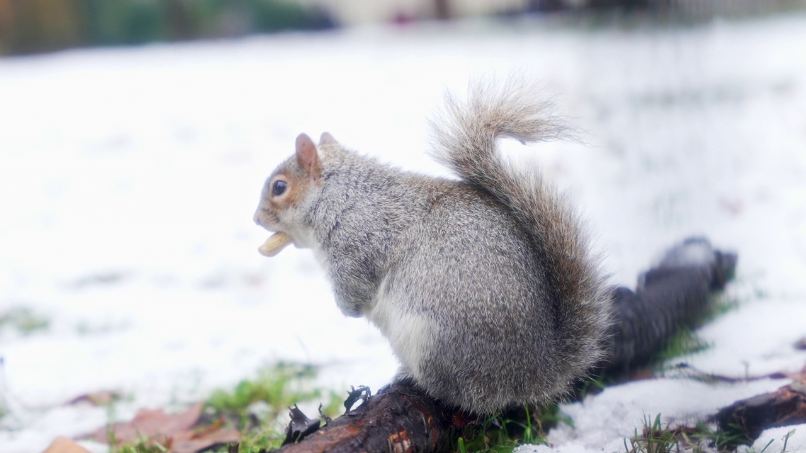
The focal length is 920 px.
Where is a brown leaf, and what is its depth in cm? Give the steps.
Location: (149, 426)
Opposite edges: (81, 437), (201, 414)
Apparent span = √((201 - 81)² + (437 - 414)²) = 122 px
Actual span ≈ 7.4 cm
Distance from the camera = focal length × actual span / apparent span = 920 × 7.4 / 122 = 55.8 cm
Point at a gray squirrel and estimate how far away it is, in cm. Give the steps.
Location: (454, 255)
Opposite edges: (299, 138), (605, 361)
Apparent span = √((605 - 299)² + (361 - 138)²) = 379 px
Actual span ≈ 19.9 cm
Distance from the camera = focal length × actual span / apparent span = 920 × 19.9 / 379 = 48.3 cm
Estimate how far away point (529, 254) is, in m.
0.48
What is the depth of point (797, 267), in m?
0.69
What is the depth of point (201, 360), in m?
0.67
